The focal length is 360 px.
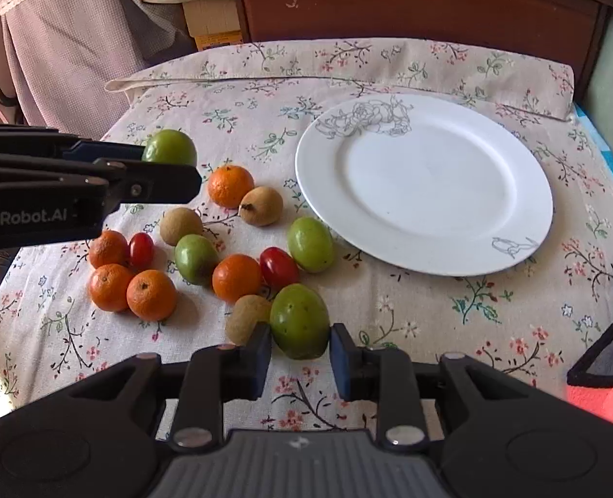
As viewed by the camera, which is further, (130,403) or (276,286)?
(276,286)

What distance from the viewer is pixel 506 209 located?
23.9cm

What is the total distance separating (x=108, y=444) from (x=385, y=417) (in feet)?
0.171

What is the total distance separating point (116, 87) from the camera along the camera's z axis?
419 millimetres

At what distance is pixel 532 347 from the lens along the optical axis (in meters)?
0.180

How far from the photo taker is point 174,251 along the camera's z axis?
24.4cm

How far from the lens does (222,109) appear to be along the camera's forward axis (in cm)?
35.3

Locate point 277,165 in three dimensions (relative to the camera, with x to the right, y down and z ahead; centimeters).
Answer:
(-2.4, -6.8, 28.8)

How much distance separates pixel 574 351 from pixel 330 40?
378 mm

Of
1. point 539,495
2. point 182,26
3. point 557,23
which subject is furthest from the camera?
point 182,26

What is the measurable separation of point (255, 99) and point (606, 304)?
1.225 feet

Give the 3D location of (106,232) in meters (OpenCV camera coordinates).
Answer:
(-0.141, -0.011, 0.228)

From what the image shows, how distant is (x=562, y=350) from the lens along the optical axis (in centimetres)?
17.5

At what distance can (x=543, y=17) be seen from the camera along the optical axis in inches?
10.99

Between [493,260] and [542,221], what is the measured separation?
0.206 ft

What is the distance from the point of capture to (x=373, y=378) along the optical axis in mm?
96

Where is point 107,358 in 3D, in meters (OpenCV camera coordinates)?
(-0.127, 0.070, 0.199)

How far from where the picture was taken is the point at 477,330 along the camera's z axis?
0.631 feet

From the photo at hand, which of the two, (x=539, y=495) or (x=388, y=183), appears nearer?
(x=539, y=495)

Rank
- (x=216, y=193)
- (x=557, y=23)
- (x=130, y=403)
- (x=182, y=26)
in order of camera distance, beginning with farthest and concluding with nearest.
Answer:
(x=182, y=26)
(x=557, y=23)
(x=216, y=193)
(x=130, y=403)

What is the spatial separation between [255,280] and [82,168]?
0.386 ft

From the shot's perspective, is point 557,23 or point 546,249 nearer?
point 546,249

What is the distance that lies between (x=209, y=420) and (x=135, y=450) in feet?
0.055
